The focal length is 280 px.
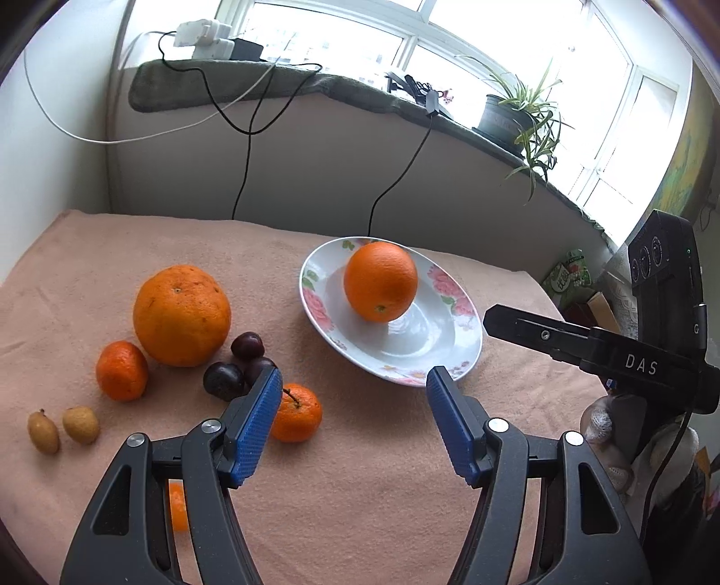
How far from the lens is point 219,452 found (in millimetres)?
66

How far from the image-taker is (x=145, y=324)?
134 millimetres

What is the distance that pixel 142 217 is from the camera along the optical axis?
0.25 meters

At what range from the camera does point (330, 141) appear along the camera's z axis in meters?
0.38

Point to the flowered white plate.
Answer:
(450,360)

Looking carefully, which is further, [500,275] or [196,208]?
[500,275]

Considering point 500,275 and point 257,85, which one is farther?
point 500,275

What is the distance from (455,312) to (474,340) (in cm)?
4.3

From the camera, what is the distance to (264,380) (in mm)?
103

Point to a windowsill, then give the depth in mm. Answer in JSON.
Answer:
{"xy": [315, 86], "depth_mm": 300}

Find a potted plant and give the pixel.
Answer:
(509, 117)

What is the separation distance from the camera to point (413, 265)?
0.23 m

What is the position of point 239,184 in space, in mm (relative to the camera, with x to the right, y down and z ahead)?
(-184, -183, 386)

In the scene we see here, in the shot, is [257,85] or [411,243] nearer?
[257,85]

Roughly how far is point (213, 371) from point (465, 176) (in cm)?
51.7

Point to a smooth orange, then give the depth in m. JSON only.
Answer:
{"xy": [380, 281], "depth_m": 0.209}

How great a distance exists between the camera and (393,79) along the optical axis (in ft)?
1.84

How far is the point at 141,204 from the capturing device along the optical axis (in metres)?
0.36

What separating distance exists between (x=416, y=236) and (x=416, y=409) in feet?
1.35

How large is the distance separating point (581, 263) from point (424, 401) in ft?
2.74

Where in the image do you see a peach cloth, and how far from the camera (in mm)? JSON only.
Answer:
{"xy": [360, 518], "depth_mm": 131}

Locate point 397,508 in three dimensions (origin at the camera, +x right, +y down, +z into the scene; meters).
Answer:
(0.027, 0.135, 0.141)
